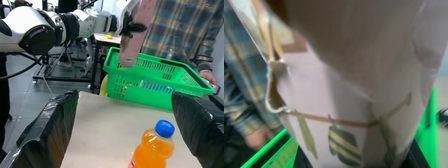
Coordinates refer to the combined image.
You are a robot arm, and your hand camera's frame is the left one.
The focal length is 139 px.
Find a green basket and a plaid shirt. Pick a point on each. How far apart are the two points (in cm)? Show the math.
Green basket: at (157, 84), depth ~ 49.3 cm
Plaid shirt: at (181, 31), depth ~ 78.2 cm
Gap across the image ~ 38.1 cm
Depth gap = 78.2 - 49.3 = 28.9 cm
Total distance = sqrt(gap across the image**2 + depth gap**2) = sqrt(38.1**2 + 28.9**2) = 47.8 cm
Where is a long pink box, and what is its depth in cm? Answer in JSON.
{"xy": [134, 38], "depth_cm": 40.9}
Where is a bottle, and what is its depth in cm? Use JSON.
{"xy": [154, 147], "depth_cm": 22.1}
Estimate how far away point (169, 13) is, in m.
0.75
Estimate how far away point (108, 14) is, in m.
0.36
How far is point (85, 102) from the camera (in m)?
0.49
